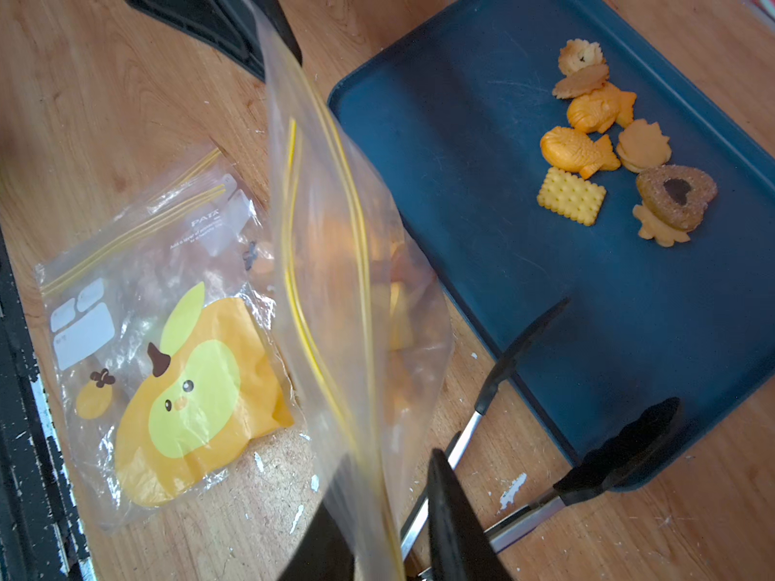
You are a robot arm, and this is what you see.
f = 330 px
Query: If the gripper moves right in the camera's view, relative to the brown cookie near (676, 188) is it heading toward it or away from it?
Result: toward it
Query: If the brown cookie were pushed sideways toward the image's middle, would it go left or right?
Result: left
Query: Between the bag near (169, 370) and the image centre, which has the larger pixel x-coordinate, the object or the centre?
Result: the centre
